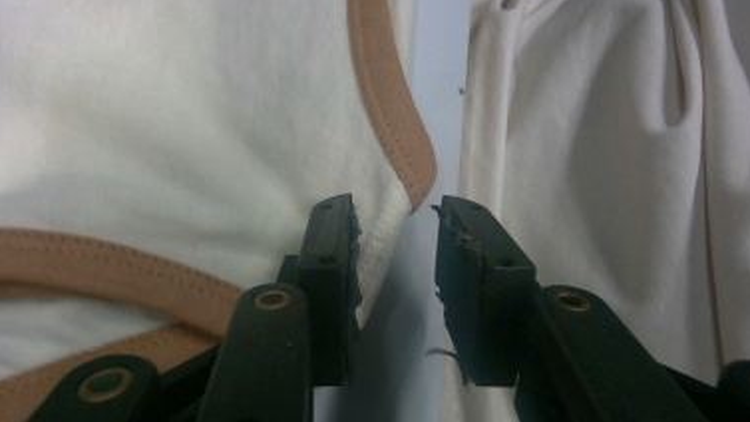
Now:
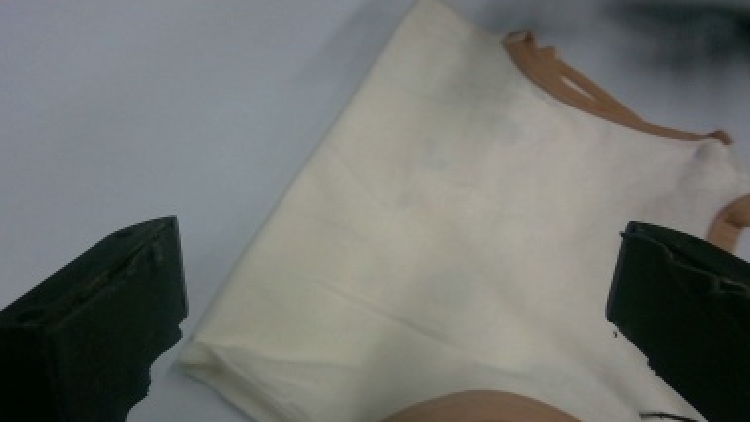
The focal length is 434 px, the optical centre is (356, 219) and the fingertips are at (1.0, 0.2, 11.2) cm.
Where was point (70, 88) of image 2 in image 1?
out of view
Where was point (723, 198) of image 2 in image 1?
out of view
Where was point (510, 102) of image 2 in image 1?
out of view
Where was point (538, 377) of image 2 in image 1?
[40, 192]
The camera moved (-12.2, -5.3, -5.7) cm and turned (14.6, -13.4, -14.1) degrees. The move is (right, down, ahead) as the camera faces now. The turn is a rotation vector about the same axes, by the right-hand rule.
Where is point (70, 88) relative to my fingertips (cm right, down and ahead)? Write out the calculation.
Match in image 1: out of view, so can't triangulate
Estimated depth ≈ 25.1 cm
Right of the camera ≈ -16.7 cm
Down from the camera ≈ -7.7 cm
Offset = (right, down, depth) - fingertips = (-16.7, -7.7, 25.1) - (1.0, 0.2, 11.2) = (-17.7, -7.9, 13.9) cm
Between the fingers? no
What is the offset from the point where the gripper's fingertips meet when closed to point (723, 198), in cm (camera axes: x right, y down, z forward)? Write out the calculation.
Match in image 1: out of view, so can't triangulate
Estimated depth ≈ 23.8 cm
Right of the camera ≈ 20.4 cm
Down from the camera ≈ -1.2 cm
Offset = (right, down, depth) - fingertips = (20.4, -1.2, 23.8) - (1.0, 0.2, 11.2) = (19.4, -1.4, 12.6) cm
Between the fingers? no
